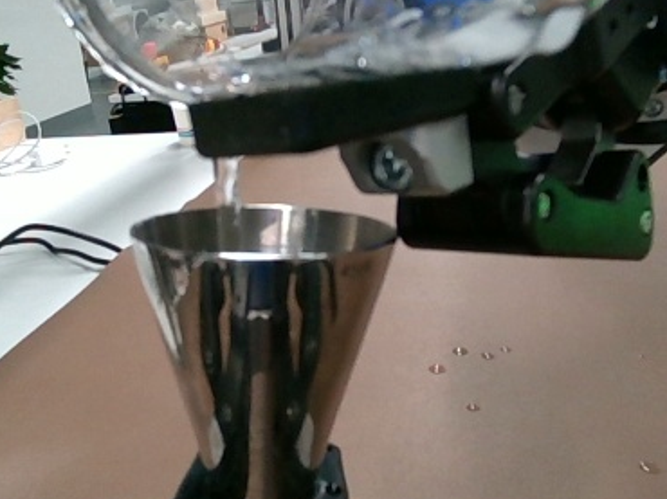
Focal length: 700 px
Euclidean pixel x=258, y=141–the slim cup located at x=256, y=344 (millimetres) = 36
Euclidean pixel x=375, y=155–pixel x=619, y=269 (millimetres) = 520
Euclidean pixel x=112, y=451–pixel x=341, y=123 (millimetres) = 344
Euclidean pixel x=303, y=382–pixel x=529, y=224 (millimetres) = 75
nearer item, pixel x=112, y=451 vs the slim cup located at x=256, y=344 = slim cup located at x=256, y=344
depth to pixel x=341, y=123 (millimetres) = 119
